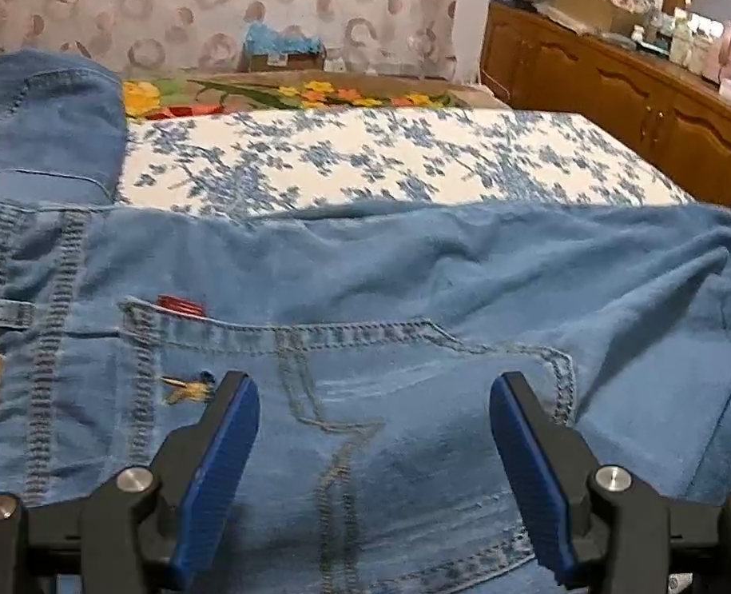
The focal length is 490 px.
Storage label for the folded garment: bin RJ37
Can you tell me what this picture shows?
A gripper with two open fingers is held over a piece of clothing spread out on a surface, with furniture and a curtain in the background of a room.
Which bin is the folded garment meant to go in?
It should go in bin RJ37.
How long would a straight line from the wooden cabinet located at (x=645, y=118) to the blue-flowered cover located at (x=381, y=157) be? Tell me briefly.
Straight line: 136.9 centimeters.
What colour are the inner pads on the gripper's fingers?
The pads are blue.
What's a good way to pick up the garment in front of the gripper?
Pinch a fold of fabric and lift gently.
